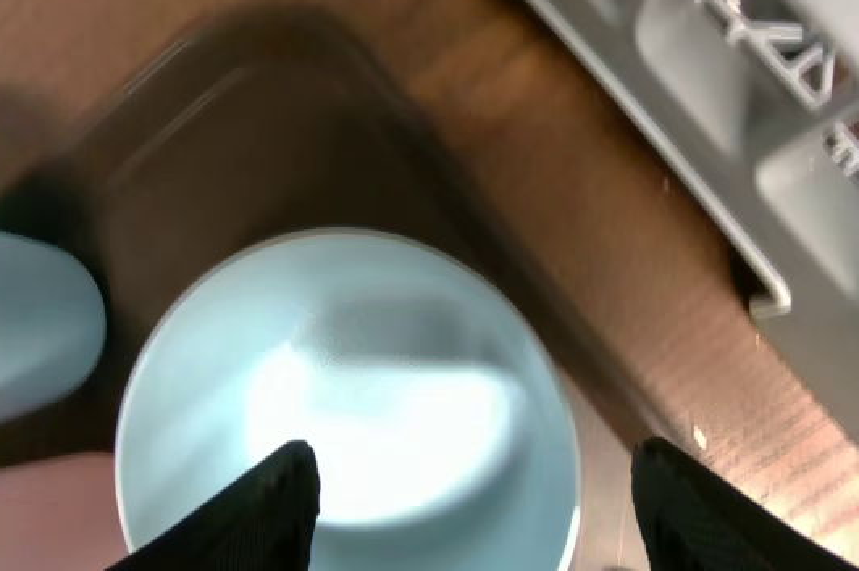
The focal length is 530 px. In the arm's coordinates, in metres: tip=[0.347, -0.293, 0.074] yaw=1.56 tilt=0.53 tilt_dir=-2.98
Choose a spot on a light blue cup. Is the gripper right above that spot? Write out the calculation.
Light blue cup: at (339, 344)
Going straight down, the gripper lands at: (496, 401)
Error right in the image ≈ -0.051 m
Error up in the image ≈ 0.017 m
Image right, in the arm's axes = (cos(yaw), sin(yaw)) = (cos(1.56), sin(1.56)) = (0.011, 1.000)
Image up, in the arm's axes = (-sin(yaw), cos(yaw)) = (-1.000, 0.011)
Move = error right · image right + error up · image up = -0.051 · (0.011, 1.000) + 0.017 · (-1.000, 0.011) = (-0.018, -0.051) m
New position = tip + move = (0.347, -0.293) + (-0.018, -0.051) = (0.329, -0.344) m
Distance to move = √((-0.018)² + (-0.051)²) = 0.054 m
Lined up (within 0.02 m)? 0.054 ≥ 0.02, so no
